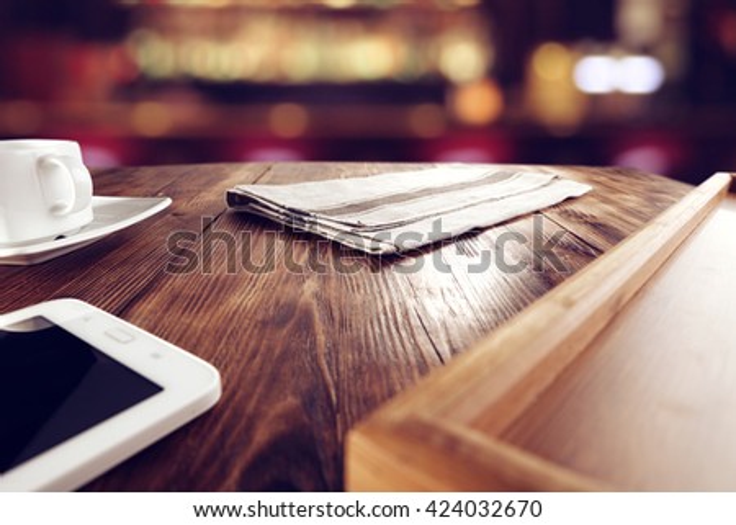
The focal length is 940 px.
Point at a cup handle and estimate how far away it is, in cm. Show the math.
Location: (64, 183)
Edge pixels: (49, 156), (79, 210)
Size in pixels = sqrt((79 - 49)**2 + (210 - 156)**2) = 62 px
True size ~ 3.8 cm
Distance from the camera = focal length * true size / size in pixels = 940 * 3.8 / 62 = 57.6 cm
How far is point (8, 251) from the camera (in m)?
0.552
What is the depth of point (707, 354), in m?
0.426
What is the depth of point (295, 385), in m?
0.428
